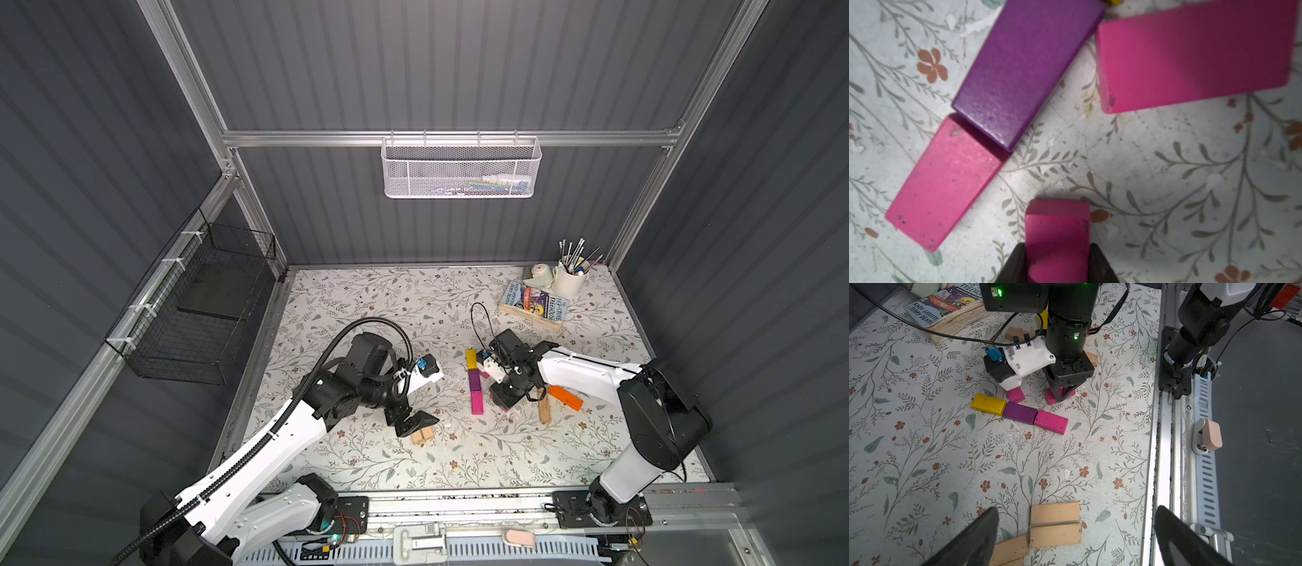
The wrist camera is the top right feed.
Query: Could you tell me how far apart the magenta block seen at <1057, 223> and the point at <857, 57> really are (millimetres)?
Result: roughly 113 mm
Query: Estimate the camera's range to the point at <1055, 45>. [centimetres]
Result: Estimated at 7 cm.
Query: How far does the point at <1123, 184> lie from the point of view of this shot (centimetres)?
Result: Roughly 9 cm.
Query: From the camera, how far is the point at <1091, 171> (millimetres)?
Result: Its depth is about 91 mm.
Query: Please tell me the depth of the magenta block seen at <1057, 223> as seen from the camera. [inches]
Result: Depth: 3 in.
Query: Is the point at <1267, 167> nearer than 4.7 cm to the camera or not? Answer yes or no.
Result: no
